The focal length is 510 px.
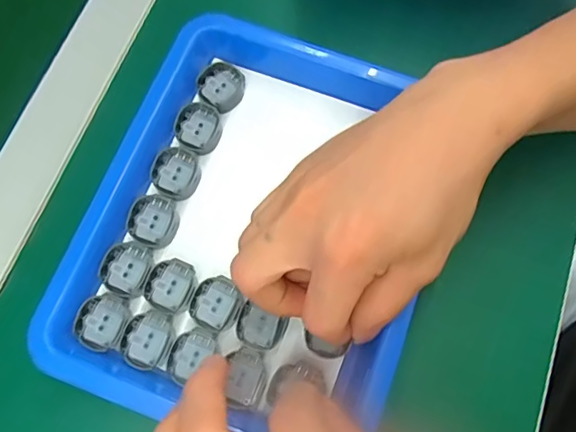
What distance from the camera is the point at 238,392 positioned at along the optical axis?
0.847 feet

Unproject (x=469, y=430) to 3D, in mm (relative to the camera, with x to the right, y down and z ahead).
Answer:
(96, 114, 271)

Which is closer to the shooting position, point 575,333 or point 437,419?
point 437,419

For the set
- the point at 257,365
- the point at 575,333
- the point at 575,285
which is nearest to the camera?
the point at 257,365

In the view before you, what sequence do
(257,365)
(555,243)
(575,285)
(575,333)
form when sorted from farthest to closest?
(575,285), (575,333), (555,243), (257,365)

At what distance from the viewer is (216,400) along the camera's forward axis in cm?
20.3

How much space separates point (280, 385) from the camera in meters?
0.253

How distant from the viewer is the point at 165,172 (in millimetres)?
291

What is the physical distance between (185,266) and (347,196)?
0.113 meters

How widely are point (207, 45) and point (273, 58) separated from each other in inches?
1.59

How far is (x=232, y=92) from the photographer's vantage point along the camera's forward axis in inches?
12.15

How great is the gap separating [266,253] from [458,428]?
148 mm

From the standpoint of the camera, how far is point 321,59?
298 millimetres

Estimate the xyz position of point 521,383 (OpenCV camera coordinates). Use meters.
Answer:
(0.128, 0.092, 0.280)

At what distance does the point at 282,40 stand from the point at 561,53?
0.483 ft

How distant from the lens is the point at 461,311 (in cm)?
28.5

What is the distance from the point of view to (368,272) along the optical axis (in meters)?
0.203

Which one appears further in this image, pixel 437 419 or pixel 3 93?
pixel 3 93

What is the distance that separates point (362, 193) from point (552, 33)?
13.9 cm

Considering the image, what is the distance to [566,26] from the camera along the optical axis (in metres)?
0.260

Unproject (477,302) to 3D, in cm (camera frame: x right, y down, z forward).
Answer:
(10.6, 4.8, 28.6)

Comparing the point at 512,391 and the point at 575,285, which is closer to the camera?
the point at 512,391

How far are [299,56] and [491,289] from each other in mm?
173
